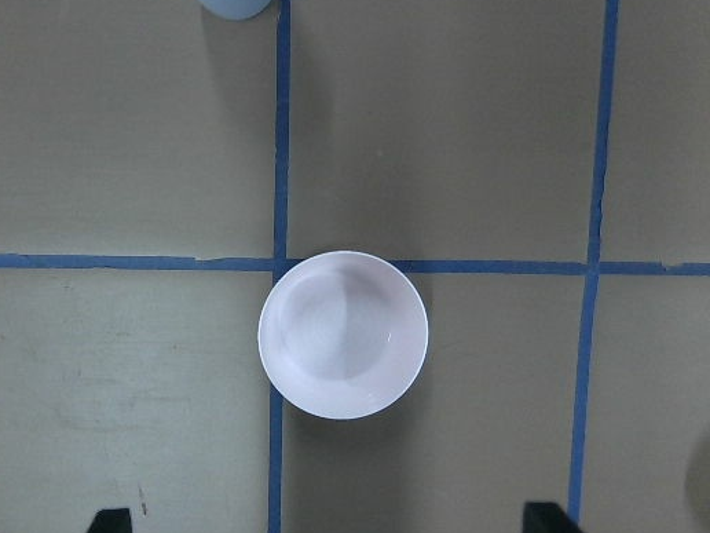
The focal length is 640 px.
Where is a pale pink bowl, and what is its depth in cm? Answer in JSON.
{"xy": [344, 335], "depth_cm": 48.7}
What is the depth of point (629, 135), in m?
0.474
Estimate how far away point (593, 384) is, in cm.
49.7
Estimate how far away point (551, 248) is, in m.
0.483
